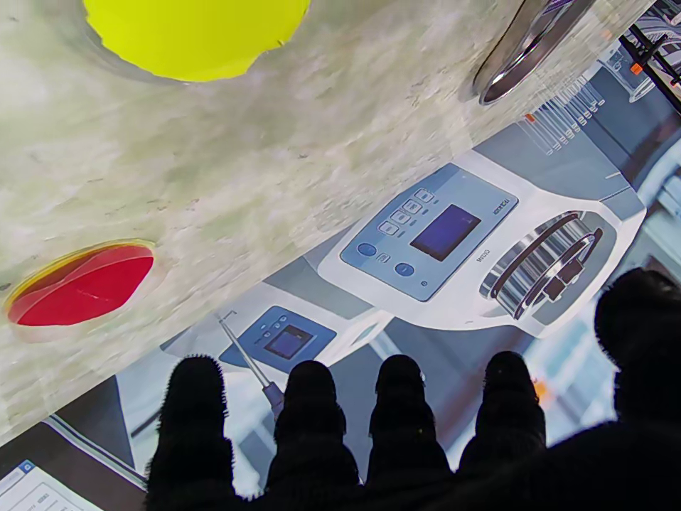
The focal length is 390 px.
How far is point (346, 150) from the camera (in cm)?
34.2
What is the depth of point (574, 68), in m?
0.78
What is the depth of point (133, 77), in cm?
14.5
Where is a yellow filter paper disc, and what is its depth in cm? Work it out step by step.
Location: (191, 40)
Endpoints: (102, 40), (287, 40)
Size in pixels = 287 - 102 = 185 px
True size ~ 7.1 cm
Distance from the camera = focal length * true size / size in pixels = 390 * 7.1 / 185 = 15.0 cm
